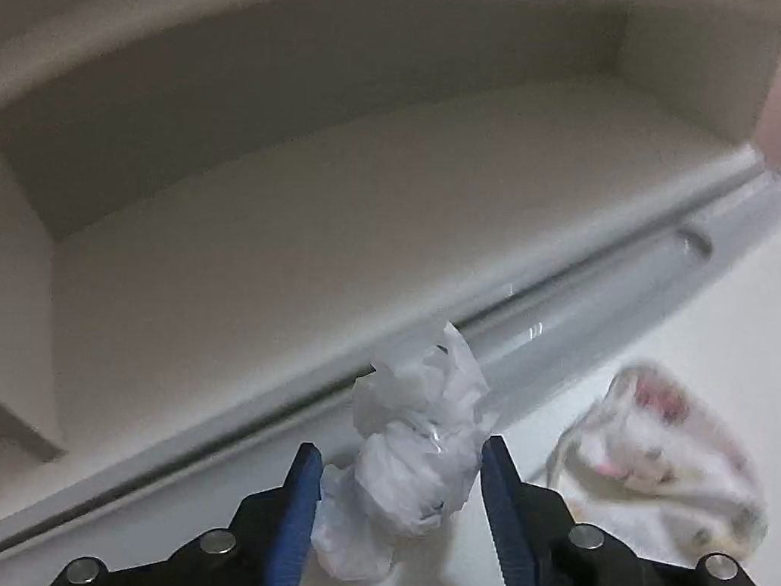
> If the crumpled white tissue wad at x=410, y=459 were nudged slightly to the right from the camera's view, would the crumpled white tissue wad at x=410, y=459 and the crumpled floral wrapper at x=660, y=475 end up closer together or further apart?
Closer together.
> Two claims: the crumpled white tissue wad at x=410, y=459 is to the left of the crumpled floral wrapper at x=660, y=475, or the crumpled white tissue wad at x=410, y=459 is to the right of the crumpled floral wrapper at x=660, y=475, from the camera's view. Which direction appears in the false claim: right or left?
Right.
